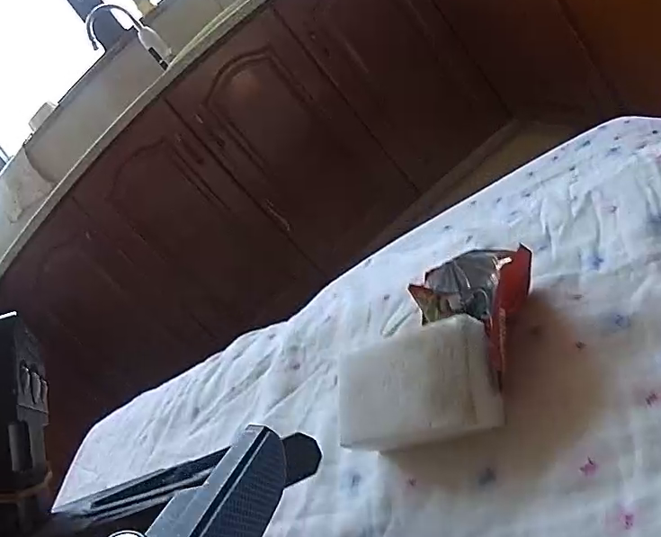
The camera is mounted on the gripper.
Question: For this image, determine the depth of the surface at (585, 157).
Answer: Somewhere near 440 mm.

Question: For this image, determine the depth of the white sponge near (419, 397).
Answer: Somewhere near 238 mm.

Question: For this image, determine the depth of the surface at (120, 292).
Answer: Somewhere near 1528 mm.

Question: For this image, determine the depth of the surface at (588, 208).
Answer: Somewhere near 296 mm.

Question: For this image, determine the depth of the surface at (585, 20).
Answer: Somewhere near 884 mm.

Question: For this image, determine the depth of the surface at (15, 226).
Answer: Somewhere near 1792 mm.

